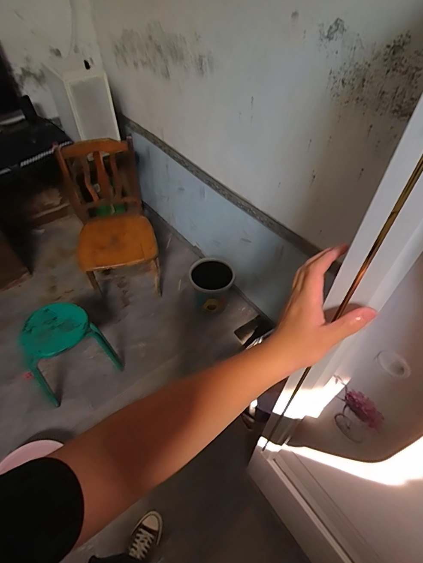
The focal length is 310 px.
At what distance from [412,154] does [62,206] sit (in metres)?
2.396

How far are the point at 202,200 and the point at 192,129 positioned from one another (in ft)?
1.324

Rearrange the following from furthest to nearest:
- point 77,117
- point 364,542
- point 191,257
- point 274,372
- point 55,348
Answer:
1. point 191,257
2. point 77,117
3. point 55,348
4. point 364,542
5. point 274,372

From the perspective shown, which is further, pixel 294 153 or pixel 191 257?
pixel 191 257

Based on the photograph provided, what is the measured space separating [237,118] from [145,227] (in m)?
0.732

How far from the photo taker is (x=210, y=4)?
115.3cm

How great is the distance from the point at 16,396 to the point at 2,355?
238 millimetres

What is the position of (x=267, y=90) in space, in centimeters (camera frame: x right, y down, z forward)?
(20.7, -71.3, 117.3)

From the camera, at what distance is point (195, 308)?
1842mm

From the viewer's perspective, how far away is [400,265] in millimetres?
322

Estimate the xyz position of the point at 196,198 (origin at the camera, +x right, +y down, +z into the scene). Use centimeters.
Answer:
(-9.3, -50.9, 191.6)

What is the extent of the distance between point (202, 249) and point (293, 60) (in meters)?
1.197

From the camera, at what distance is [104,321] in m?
1.833

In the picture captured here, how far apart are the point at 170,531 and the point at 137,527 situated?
126 millimetres

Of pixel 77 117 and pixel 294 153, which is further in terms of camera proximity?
pixel 77 117

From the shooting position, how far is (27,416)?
1.538 meters

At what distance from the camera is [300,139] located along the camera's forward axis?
1135mm

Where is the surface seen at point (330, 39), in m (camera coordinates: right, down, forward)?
(0.334, -0.679, 0.881)

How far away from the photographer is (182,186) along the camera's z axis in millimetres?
1943

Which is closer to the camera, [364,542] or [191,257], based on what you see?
[364,542]

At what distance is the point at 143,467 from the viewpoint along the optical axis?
1.172 ft

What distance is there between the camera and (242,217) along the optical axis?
1.613 m

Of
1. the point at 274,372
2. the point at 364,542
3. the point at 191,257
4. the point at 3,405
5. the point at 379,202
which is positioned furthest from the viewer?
the point at 191,257
